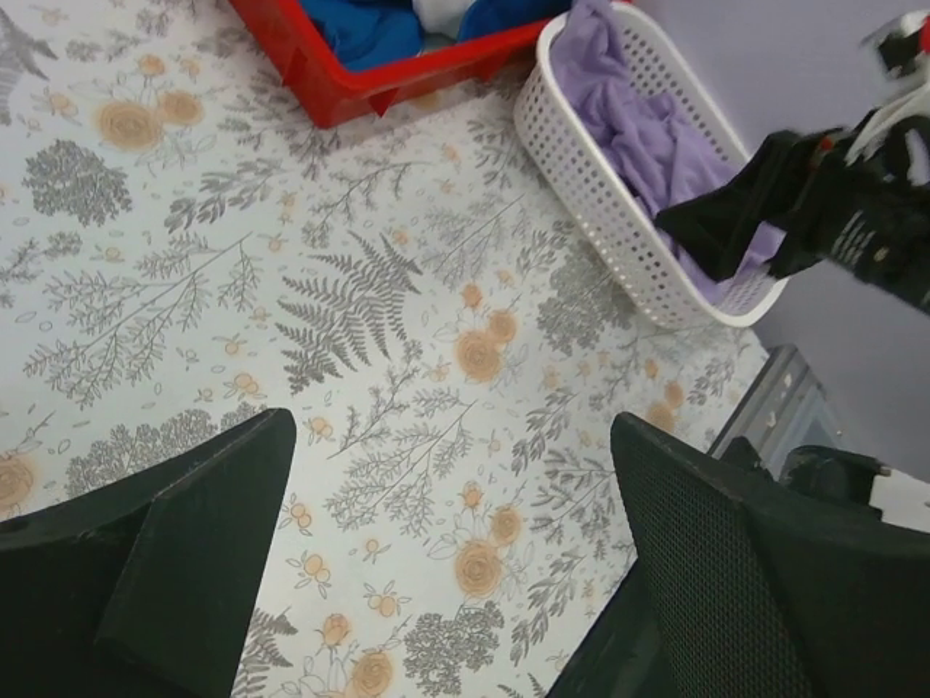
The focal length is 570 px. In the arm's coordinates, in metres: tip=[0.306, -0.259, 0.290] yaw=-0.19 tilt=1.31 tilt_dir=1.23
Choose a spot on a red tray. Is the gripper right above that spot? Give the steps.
Red tray: pixel (334, 95)
Where the gripper would land: (243, 520)
Error right in the picture ≈ 0.010 m
Error up in the picture ≈ 0.305 m
Picture right, in the arm's axes = (cos(yaw), sin(yaw)) = (cos(-0.19), sin(-0.19)) = (0.982, -0.189)
Picture up, in the arm's axes = (-sin(yaw), cos(yaw)) = (0.189, 0.982)
Move = error right · picture right + error up · picture up = 0.010 · (0.982, -0.189) + 0.305 · (0.189, 0.982) = (0.067, 0.298) m
Goal = tip + move = (0.306, -0.259) + (0.067, 0.298) = (0.373, 0.039) m
Length of the move = √(0.067² + 0.298²) = 0.305 m
Lined up (within 0.02 m)? 0.305 ≥ 0.02, so no
